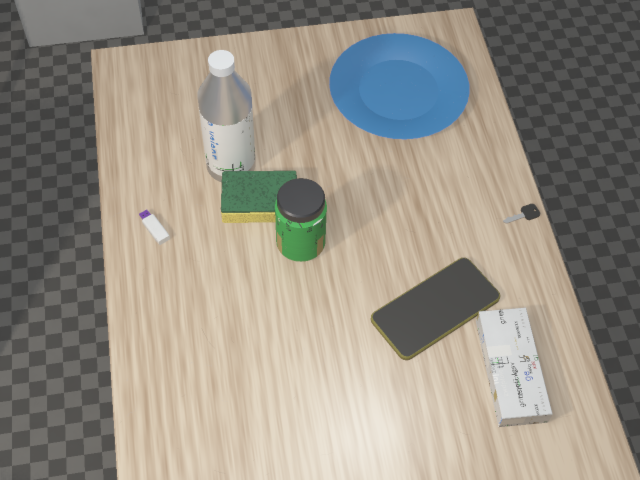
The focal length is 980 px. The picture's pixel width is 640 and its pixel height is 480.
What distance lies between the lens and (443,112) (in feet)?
4.386

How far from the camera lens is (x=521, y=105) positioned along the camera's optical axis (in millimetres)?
2466

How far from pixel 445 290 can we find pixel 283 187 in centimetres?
23.3

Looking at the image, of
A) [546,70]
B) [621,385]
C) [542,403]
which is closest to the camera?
[542,403]

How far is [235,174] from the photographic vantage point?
1.250 meters

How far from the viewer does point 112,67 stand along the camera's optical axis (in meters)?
1.384

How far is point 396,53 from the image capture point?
139.9cm

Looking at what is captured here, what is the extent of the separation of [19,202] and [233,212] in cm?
120.9

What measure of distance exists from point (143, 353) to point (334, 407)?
9.13 inches

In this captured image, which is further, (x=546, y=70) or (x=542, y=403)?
(x=546, y=70)

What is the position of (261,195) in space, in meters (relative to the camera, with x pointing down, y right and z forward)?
(-0.056, -0.074, 1.234)

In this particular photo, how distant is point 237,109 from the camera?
1164mm

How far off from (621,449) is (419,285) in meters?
0.296

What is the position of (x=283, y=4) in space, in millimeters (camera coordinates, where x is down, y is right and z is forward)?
(-634, -98, 2643)

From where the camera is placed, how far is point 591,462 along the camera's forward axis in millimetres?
1083

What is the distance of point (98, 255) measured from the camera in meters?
2.204

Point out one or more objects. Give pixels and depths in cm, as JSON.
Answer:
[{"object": "sponge", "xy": [251, 195], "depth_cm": 123.3}, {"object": "phone", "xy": [434, 308], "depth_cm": 117.5}]

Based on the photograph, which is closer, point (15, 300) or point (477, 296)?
point (477, 296)
